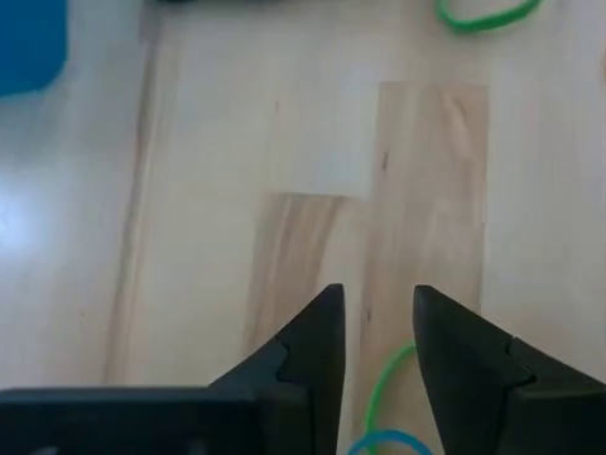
Tool tip moves 4 centimeters along its heading. Still short of the blue bin at (1, 37) afterwards? Format: JSON
=> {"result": true}
Is the blue bin at (1, 37) on the gripper's right or left side? Format: JSON
=> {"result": "left"}
If I want the jaws centered on the blue bin at (1, 37) vertically in the wrist view, how far up or down do I go? Answer in centimeters. Format: JSON Count up as positive.
=> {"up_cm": 7.3}
